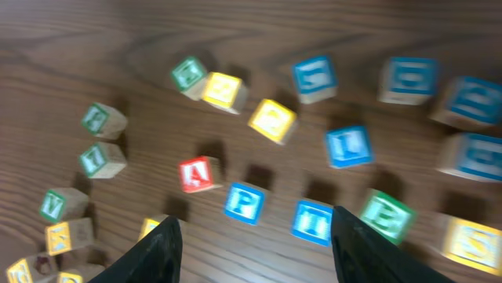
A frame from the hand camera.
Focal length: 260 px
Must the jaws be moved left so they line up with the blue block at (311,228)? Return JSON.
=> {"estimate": false}
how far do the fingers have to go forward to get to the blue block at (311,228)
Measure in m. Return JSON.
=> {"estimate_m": 0.088}
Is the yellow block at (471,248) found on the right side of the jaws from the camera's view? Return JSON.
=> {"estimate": true}
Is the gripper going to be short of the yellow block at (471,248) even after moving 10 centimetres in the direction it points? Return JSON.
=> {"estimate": false}
